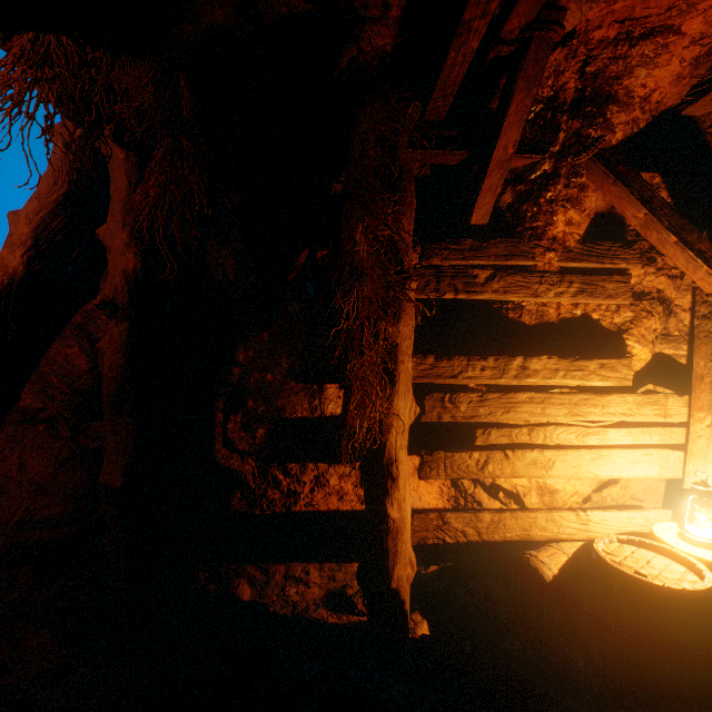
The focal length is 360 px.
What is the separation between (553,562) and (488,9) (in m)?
3.66

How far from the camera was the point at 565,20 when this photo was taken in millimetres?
2080

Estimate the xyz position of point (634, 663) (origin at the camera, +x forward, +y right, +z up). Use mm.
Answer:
(2047, 1602, -1769)

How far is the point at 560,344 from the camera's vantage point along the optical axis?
126 inches

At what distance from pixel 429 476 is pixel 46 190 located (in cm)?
371

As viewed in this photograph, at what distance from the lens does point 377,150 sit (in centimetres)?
233

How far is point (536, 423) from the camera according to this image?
3322 mm

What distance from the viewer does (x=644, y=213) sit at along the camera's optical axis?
102 inches

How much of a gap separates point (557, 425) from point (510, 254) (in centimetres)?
151

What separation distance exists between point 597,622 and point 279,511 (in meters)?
2.46

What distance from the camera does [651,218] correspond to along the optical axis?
102 inches

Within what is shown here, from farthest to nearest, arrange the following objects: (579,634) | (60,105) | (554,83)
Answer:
(579,634), (554,83), (60,105)

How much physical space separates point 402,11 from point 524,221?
1.67m

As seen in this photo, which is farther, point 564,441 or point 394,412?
point 564,441

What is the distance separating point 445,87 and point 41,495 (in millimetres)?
4234

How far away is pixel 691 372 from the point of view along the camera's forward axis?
326 cm

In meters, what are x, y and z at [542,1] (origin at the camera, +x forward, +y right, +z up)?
(1.89, 0.99, 1.88)

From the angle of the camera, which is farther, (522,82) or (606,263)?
(606,263)

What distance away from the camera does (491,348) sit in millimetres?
3207

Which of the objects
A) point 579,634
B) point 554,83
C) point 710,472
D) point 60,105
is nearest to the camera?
point 60,105

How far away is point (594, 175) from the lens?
104 inches

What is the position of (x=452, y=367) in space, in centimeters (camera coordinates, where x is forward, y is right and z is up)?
(294, 79, -10)
